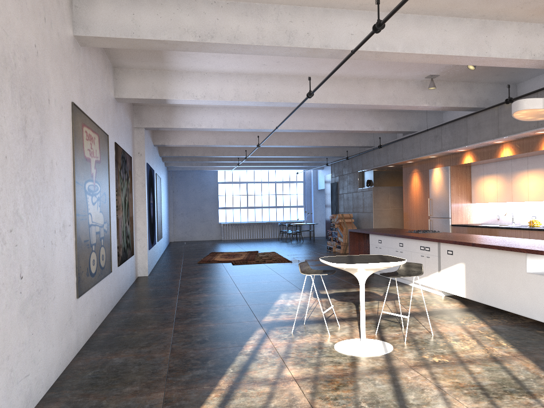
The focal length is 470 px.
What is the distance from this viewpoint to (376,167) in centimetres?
1434

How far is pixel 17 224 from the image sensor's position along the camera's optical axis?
337 centimetres

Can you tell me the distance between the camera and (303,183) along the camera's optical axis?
25.3m

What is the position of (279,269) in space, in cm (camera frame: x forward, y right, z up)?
(1180, -32, -137)

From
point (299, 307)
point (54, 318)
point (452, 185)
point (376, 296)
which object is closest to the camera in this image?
point (54, 318)

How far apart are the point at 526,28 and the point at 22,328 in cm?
685

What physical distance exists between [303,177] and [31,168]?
21823 mm

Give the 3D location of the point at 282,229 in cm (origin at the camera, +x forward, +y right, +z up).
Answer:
(2473, -51, -79)

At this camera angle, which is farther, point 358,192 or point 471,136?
point 358,192

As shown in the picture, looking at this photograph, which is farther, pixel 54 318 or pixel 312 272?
pixel 312 272

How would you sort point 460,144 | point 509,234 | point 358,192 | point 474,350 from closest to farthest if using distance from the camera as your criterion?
point 474,350 < point 509,234 < point 460,144 < point 358,192

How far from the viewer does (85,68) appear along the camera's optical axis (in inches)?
228

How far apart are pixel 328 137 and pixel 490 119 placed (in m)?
6.52

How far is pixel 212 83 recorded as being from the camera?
839 centimetres

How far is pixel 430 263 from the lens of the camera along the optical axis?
8034 mm

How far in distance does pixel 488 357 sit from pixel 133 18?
5237mm

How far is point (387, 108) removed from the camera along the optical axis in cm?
943

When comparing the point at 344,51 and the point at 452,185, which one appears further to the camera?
the point at 452,185

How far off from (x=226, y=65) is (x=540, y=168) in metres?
6.26

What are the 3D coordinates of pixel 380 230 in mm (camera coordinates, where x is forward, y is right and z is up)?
(10883, 2038, -370)

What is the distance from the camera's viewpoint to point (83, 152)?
18.2 feet

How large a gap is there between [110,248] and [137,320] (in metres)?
1.36

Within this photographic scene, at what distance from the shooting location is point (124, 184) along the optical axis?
893 cm
